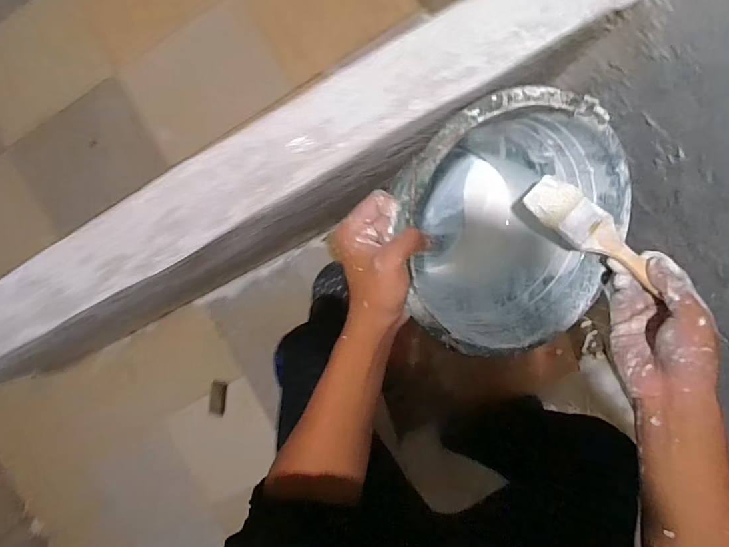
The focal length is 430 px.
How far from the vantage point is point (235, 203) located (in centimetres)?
52.4

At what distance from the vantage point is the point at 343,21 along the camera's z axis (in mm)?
1110

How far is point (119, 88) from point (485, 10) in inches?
43.76

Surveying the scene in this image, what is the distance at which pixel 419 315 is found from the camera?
417mm

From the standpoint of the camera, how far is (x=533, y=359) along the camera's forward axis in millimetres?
1133

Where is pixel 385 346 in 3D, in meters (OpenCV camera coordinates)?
(0.019, 0.070, 0.419)

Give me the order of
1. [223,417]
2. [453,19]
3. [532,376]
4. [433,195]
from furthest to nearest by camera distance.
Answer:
[223,417]
[532,376]
[433,195]
[453,19]

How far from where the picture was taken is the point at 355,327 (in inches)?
15.67

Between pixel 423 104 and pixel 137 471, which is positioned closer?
pixel 423 104

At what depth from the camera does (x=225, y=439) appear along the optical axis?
125.5 cm

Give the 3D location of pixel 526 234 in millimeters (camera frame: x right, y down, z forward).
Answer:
(200, -49, 553)

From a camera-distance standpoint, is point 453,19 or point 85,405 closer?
point 453,19

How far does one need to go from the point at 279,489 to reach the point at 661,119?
61.4 cm

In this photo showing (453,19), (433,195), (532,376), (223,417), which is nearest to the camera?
(453,19)

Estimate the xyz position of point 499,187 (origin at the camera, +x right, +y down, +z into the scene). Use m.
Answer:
(0.172, -0.111, 0.570)

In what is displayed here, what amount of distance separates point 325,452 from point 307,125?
0.362 metres

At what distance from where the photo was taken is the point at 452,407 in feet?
3.815

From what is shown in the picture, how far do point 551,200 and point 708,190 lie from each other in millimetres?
243

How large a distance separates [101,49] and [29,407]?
102.7cm

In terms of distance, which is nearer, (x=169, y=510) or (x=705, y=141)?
(x=705, y=141)

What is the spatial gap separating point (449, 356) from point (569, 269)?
0.696m

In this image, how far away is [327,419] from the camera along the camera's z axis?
1.353ft

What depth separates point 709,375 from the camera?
1.281 ft
